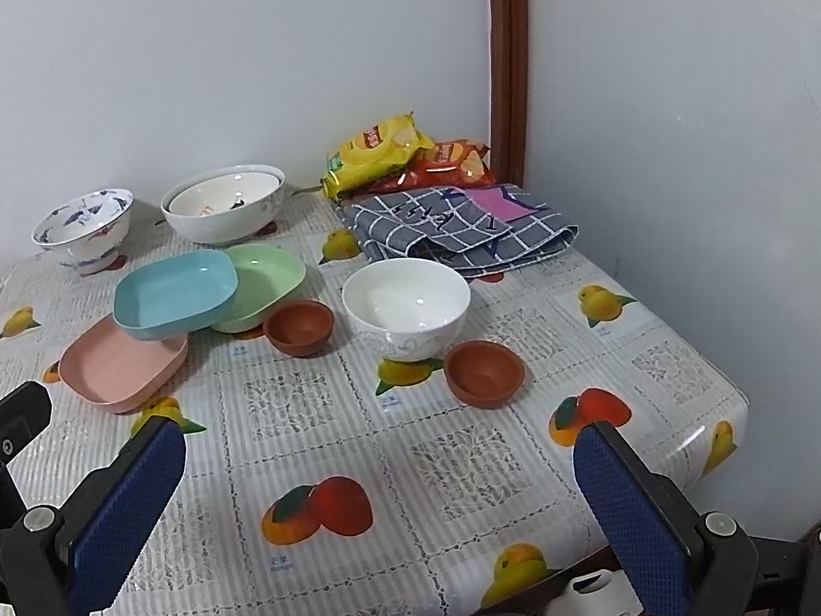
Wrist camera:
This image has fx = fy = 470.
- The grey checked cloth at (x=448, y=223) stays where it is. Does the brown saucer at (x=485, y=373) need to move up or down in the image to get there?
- up
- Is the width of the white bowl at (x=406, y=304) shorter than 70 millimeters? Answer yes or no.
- no
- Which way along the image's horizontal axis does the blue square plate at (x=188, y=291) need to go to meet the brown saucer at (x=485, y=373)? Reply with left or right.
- right
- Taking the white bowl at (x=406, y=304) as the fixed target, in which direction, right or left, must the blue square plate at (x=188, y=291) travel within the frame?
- right
